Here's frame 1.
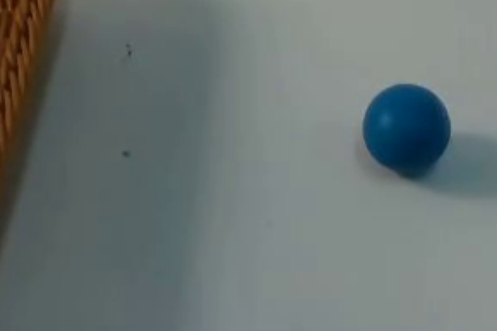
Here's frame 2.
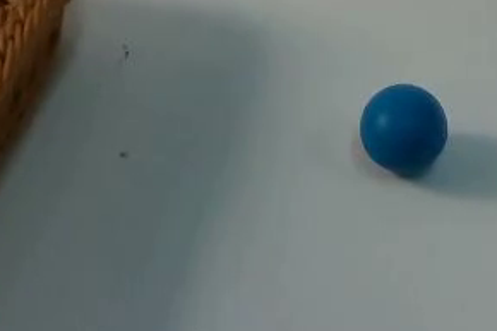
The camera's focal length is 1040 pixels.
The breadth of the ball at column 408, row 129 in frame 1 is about 0.042 meters.
